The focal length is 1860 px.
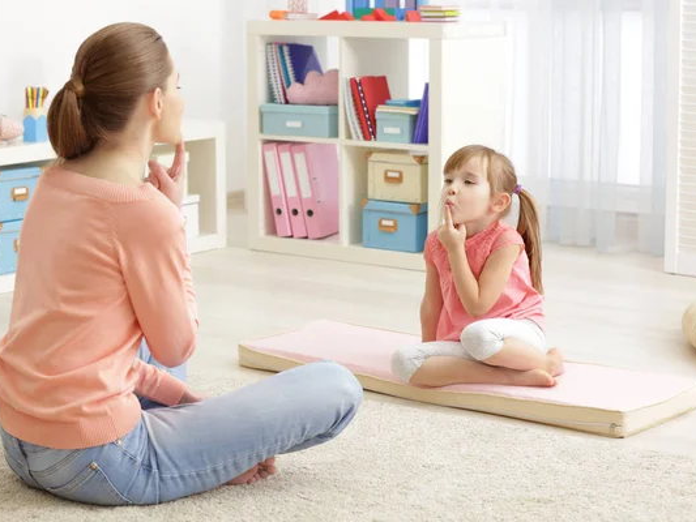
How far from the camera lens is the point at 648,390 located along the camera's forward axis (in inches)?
146

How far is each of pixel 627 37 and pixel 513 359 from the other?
2.94 metres

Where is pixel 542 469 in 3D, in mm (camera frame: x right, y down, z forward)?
(335, 359, 3203)

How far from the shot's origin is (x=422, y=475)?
3160 mm

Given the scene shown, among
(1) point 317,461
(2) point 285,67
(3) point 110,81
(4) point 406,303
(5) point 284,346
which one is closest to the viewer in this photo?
(3) point 110,81

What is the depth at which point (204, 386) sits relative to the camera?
397cm

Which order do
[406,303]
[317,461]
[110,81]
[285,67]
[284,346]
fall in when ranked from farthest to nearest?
[285,67] → [406,303] → [284,346] → [317,461] → [110,81]

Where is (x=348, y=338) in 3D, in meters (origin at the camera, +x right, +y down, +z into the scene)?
(0.00, 0.18, 4.33)

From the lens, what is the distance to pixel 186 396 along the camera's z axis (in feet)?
9.93

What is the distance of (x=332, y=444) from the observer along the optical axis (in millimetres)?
3404

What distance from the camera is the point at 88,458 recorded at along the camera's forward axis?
9.13 feet

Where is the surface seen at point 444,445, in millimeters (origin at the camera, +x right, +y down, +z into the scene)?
(177, 338, 3400)

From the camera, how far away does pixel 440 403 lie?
3.79 meters

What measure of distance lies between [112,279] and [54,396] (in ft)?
0.63

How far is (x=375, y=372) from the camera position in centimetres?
395

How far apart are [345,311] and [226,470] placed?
84.5 inches

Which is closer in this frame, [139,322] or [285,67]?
[139,322]

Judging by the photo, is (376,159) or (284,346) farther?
(376,159)

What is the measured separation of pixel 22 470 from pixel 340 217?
3257 mm

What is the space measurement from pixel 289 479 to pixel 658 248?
3.31 metres

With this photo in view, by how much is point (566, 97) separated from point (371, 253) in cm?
96

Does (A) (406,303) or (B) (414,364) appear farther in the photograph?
(A) (406,303)

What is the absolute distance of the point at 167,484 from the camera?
2.90 metres
